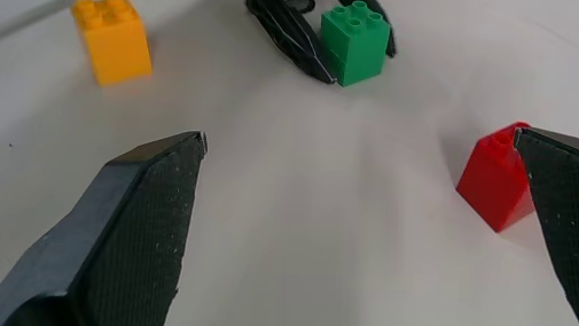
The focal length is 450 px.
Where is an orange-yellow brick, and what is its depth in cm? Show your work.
Location: (110, 25)
Opposite edges: (101, 0), (129, 78)
Size in the image = √((129 − 101)² + (78 − 0)²) = 83 px
Real size ≈ 4.7 cm
Distance = focal length × real size / size in the image = 450 × 4.7 / 83 = 25.5 cm
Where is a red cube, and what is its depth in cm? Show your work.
Location: (492, 186)
Opposite edges: (490, 134), (497, 230)
Size in the image = √((497 − 490)² + (230 − 134)²) = 96 px
Real size ≈ 4.7 cm
Distance = focal length × real size / size in the image = 450 × 4.7 / 96 = 22.0 cm
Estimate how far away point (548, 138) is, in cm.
9.1
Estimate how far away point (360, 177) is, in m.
0.24
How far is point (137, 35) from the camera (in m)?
0.26
